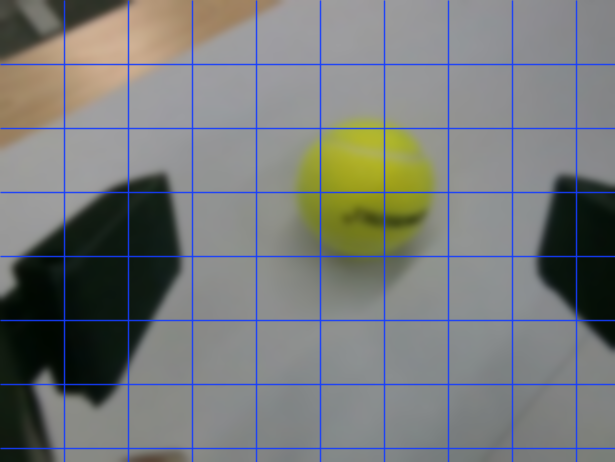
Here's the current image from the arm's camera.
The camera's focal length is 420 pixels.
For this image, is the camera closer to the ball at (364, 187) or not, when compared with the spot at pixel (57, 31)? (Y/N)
Y.

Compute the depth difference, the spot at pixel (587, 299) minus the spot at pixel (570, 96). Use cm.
-19.7

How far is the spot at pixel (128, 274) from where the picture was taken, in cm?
7.9

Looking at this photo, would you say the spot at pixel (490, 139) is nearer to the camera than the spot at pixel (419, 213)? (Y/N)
N.

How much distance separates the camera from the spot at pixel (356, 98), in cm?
27.4

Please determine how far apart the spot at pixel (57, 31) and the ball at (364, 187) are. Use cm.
143.3

